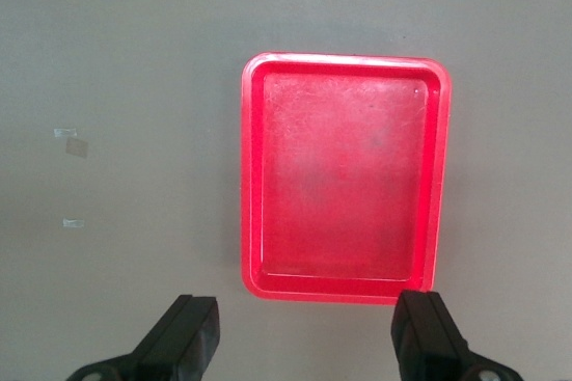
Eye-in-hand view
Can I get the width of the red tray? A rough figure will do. Looks like 26cm.
